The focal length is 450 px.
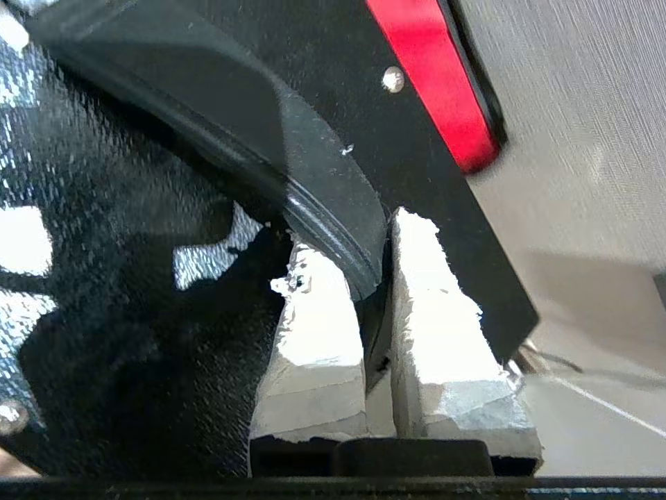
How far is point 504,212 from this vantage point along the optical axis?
13.97 inches

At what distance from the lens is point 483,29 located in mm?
233

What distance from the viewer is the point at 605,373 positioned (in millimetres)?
472

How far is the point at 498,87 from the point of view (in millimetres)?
257
